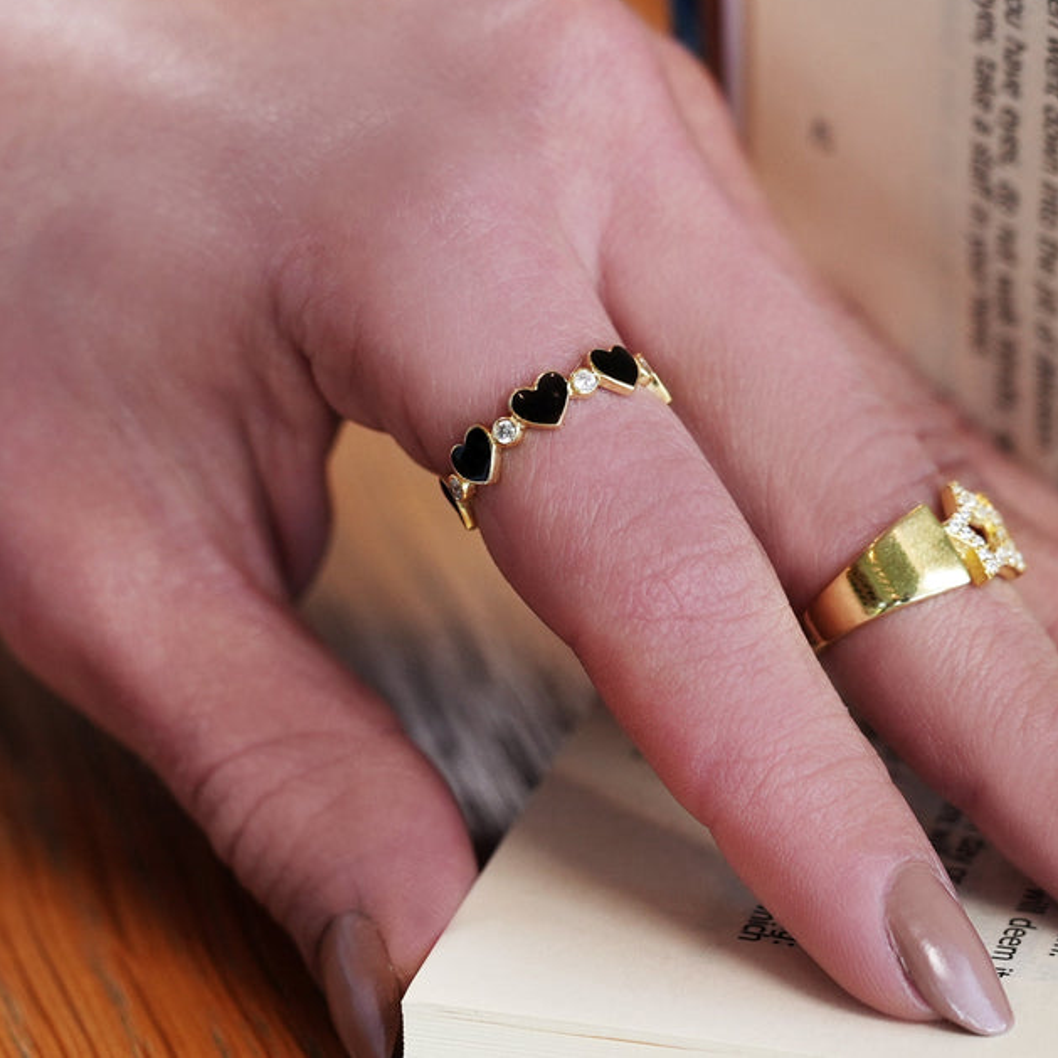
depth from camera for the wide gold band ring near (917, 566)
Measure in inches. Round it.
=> About 11 in.
